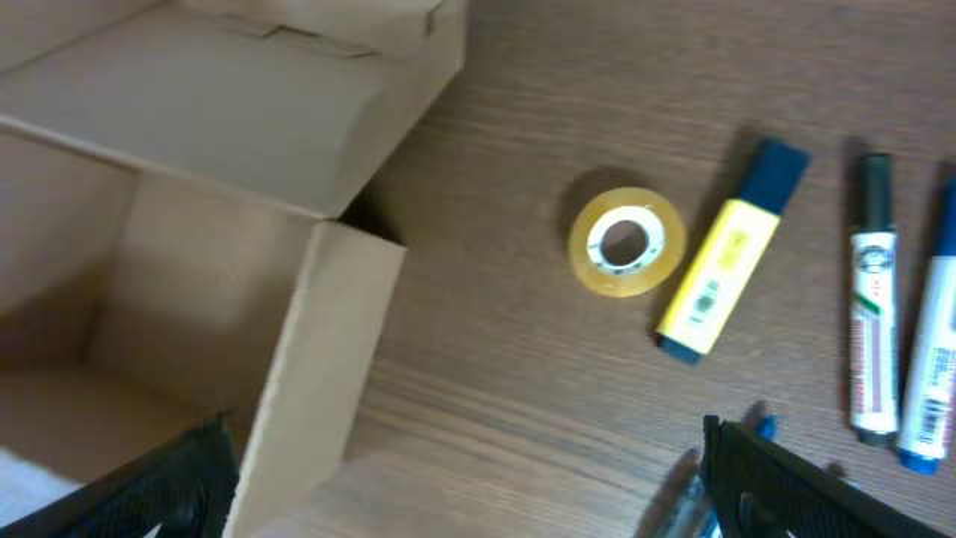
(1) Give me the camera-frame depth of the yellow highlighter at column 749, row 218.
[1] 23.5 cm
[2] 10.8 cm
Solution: 1
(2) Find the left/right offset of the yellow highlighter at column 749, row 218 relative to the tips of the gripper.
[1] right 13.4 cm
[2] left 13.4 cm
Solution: 1
